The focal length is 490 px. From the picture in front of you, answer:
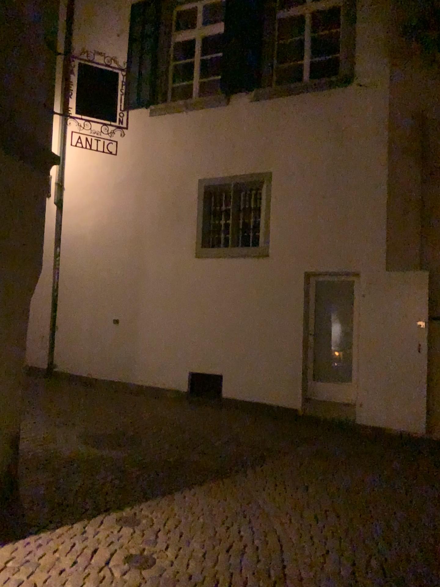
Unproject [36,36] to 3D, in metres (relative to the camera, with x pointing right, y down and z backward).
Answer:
(-1.59, -2.18, -4.25)

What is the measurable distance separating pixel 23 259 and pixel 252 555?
2892 millimetres

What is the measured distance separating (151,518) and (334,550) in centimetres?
140

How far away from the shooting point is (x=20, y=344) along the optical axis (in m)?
4.16

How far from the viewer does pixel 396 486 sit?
4770 millimetres

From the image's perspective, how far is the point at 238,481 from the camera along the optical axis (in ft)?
15.5

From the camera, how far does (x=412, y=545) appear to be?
3.58 m

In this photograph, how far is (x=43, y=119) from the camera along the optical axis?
171 inches

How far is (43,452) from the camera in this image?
478 cm

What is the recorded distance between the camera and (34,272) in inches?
168

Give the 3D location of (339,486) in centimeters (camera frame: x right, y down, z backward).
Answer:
(116, 192, -471)

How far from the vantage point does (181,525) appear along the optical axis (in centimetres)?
374

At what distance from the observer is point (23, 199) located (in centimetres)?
406

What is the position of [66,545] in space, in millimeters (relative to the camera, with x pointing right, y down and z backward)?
(-1030, 1745, -3299)
